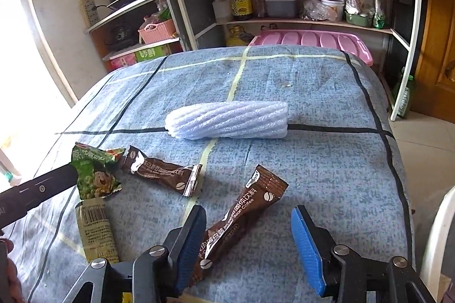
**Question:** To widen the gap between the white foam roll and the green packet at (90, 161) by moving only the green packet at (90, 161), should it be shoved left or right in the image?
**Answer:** left

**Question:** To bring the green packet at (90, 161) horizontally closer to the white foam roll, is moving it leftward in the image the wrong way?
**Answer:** yes

